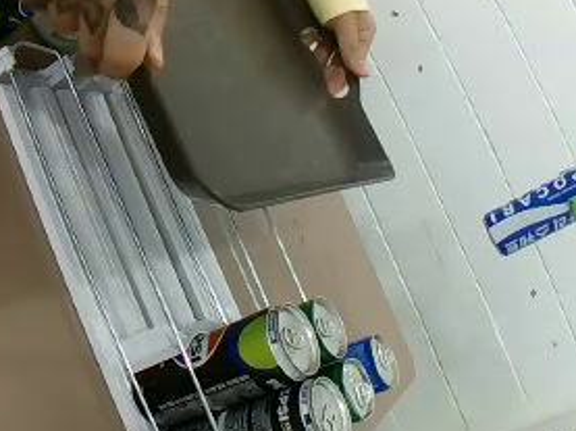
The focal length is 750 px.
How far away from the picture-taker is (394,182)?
2.04 m

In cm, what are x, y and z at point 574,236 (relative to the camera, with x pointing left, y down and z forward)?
(-73.6, 5.2, 184.2)

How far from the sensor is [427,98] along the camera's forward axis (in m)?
1.98

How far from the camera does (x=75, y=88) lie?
65.3cm

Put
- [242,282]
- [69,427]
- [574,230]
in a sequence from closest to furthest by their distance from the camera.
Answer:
[69,427]
[242,282]
[574,230]

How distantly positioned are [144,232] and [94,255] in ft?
0.27

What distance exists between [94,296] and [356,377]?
0.21 metres

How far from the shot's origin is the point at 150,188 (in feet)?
2.28

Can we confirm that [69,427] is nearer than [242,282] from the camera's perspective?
Yes

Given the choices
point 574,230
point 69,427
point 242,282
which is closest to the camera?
point 69,427

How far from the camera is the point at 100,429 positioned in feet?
1.70

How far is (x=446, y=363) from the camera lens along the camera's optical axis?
6.596 ft

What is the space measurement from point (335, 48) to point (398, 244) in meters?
1.32

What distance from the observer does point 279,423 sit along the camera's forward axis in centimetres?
49.5

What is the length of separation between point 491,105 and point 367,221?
0.47m

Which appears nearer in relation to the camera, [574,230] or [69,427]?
[69,427]

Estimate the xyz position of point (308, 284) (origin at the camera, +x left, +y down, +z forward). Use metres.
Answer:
(-0.026, 0.084, 0.927)

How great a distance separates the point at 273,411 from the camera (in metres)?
0.50

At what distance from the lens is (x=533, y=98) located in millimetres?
1870

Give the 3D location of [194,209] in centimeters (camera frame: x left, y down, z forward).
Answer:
(9.3, -0.6, 75.0)

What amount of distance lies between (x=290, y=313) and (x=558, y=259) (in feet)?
4.98

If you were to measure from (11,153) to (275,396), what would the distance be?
272 mm
